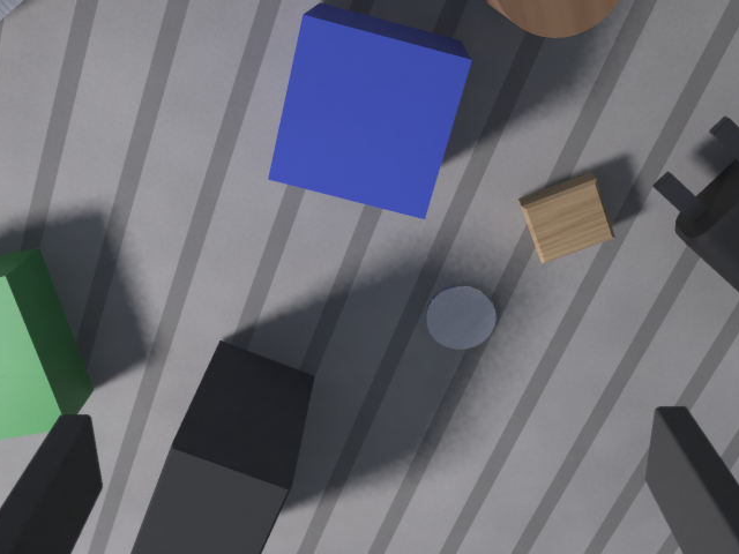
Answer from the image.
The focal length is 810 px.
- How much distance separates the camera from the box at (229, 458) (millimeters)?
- Close to 230 mm.
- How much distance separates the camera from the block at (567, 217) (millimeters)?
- Close to 253 mm.
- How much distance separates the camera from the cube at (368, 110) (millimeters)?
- Close to 210 mm.
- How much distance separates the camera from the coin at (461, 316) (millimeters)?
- Close to 277 mm.
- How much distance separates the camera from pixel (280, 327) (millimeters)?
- Close to 283 mm.
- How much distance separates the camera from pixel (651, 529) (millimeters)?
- Close to 309 mm.
